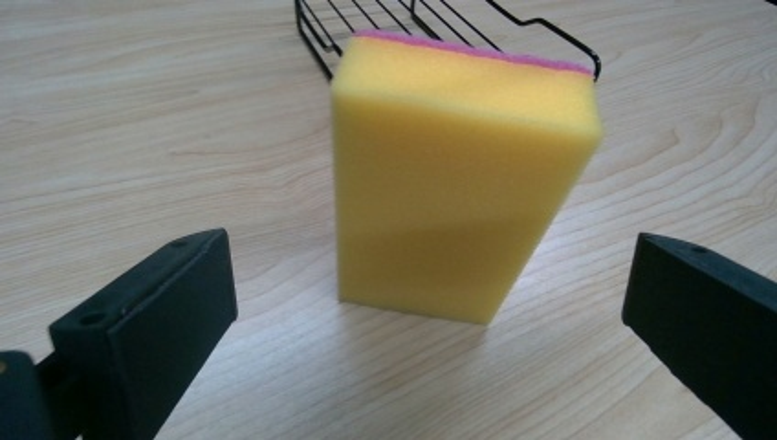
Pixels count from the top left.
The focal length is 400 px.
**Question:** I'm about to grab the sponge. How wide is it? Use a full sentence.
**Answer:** Side to side, the width of the sponge is about 6.8 cm.

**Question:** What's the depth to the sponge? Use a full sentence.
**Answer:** Measured from the camera, the sponge is 10.1 cm away.

